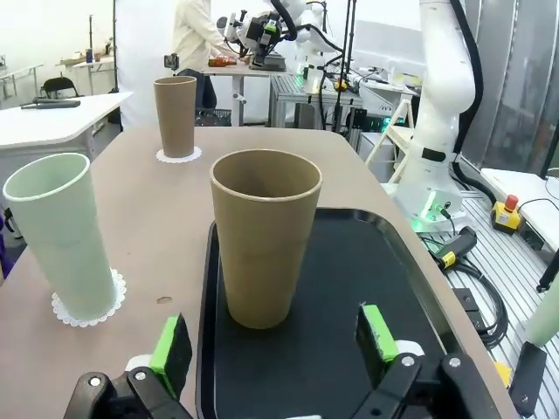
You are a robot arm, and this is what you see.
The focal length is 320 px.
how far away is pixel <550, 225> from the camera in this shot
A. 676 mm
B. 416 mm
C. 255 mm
A
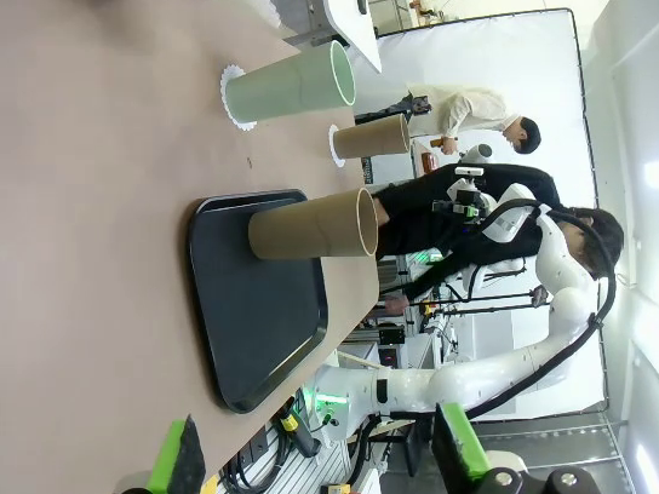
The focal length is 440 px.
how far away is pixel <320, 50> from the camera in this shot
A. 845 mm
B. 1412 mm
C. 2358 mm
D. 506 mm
D
